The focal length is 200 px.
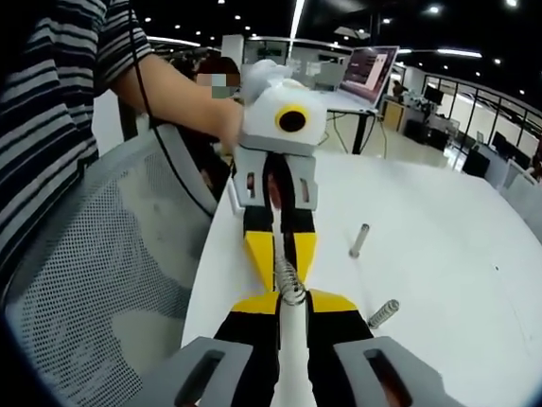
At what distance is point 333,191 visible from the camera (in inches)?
16.41

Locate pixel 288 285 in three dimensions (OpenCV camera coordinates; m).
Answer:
(0.012, 0.056, 0.128)

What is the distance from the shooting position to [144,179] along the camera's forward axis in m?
0.23

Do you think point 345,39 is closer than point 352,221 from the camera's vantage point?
No

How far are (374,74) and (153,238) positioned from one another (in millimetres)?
750

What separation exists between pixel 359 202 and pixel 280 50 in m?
6.16

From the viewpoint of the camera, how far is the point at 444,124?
330.0cm

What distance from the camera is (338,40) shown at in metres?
4.17

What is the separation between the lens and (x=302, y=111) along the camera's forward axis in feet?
0.49

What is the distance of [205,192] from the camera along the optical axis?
13.60 inches

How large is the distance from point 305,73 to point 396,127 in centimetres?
289.8

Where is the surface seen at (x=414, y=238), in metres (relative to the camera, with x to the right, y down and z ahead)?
(0.268, 0.065, 0.301)

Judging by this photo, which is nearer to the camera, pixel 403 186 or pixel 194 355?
pixel 194 355

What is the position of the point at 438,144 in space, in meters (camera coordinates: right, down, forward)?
(4.050, -1.484, 3.463)

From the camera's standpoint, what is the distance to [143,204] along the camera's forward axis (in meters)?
0.23

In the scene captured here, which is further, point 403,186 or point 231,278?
point 403,186

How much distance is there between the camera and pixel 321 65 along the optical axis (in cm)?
458.7

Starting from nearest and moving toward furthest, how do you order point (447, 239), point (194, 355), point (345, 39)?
point (194, 355)
point (447, 239)
point (345, 39)

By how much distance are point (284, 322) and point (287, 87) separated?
0.772ft

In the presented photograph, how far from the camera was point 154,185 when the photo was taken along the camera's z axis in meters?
0.25

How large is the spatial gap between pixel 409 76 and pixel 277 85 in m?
6.69

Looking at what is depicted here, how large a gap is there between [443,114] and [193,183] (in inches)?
246.14

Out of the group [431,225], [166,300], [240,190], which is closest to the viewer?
[240,190]
